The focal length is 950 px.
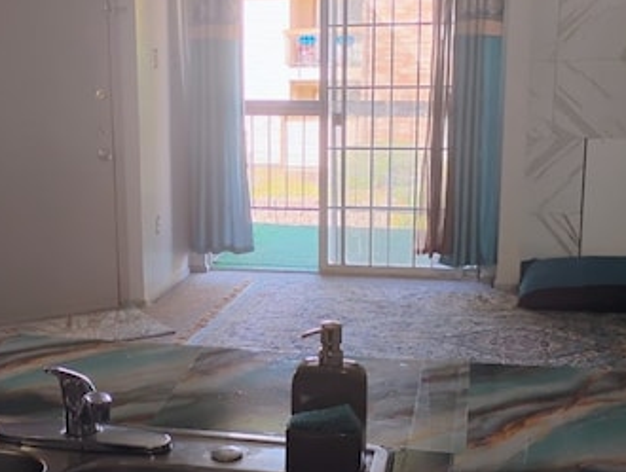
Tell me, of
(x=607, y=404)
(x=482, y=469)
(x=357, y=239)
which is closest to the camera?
(x=482, y=469)

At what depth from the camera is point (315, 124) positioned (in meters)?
7.27

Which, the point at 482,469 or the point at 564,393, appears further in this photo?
the point at 564,393

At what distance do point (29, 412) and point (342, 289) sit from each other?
4.13m

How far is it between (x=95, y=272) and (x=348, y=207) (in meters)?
1.65

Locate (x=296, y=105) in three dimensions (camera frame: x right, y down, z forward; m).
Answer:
(-0.11, -0.83, 6.11)

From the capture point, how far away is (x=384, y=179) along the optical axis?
5.74 metres

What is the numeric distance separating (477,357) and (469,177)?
1.55 m

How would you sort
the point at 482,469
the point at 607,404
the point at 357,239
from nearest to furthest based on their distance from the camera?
the point at 482,469 → the point at 607,404 → the point at 357,239

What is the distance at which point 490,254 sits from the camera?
5549 millimetres

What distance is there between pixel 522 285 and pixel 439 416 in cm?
390

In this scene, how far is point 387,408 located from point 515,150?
4163 mm

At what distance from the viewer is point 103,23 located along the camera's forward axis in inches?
189

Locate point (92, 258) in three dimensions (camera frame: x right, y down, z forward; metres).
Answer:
(-1.16, 0.12, 4.91)

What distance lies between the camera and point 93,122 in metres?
4.83

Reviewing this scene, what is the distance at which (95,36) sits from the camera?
478 cm

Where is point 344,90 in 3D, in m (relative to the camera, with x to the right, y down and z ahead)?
(0.18, -0.85, 5.64)

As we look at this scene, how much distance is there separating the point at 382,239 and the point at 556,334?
159 cm

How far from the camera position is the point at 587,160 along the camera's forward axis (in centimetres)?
540

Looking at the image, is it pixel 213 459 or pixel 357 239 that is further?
pixel 357 239

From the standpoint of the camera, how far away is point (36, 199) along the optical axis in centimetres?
474

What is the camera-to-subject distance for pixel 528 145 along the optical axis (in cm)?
540
